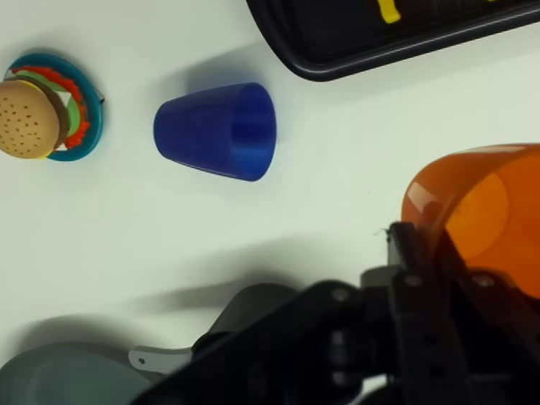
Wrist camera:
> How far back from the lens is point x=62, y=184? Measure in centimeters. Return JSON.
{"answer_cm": 52.9}
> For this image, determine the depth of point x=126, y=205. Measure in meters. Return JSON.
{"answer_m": 0.522}
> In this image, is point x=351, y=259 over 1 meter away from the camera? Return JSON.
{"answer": false}
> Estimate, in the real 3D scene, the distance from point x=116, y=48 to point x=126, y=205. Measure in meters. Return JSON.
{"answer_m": 0.149}
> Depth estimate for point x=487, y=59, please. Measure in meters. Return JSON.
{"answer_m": 0.384}
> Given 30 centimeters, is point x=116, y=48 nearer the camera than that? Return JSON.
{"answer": false}
